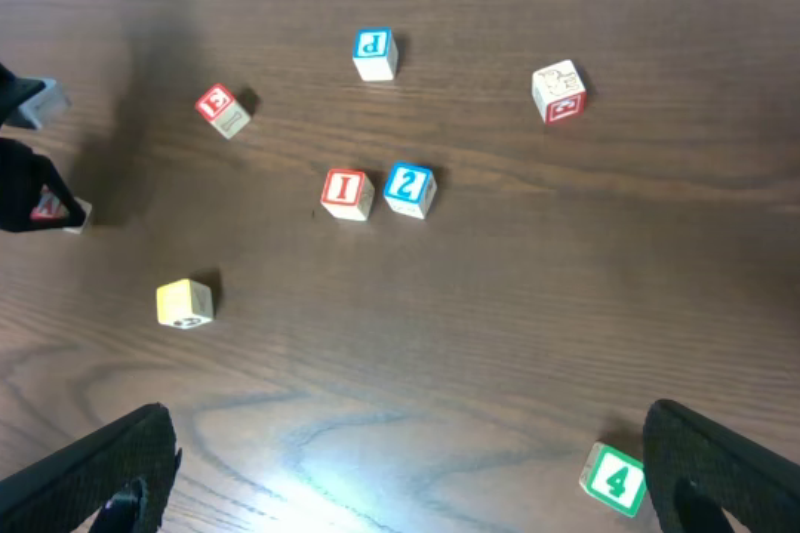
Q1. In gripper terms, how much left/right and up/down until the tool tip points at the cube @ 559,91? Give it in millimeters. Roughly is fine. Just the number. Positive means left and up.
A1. [-115, 41]

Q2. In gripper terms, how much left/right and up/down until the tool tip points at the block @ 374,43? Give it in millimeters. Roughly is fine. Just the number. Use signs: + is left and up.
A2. [26, 73]

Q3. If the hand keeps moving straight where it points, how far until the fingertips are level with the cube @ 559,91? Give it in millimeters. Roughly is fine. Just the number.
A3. 306

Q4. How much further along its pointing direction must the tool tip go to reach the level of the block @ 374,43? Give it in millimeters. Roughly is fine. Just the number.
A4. 372

